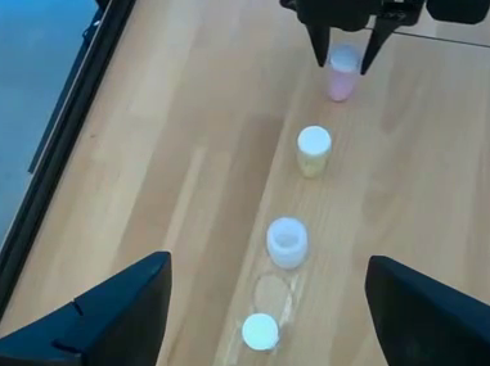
In image pixels, stepping by dx = x of the white cap near (259, 331) minus x of the pink bottle near (345, 57) moves you which way, left or right? -> Left.
Measuring each object's horizontal distance from the right edge of the image, which is farther, the white cap near (259, 331) or the pink bottle near (345, 57)? -> The white cap.
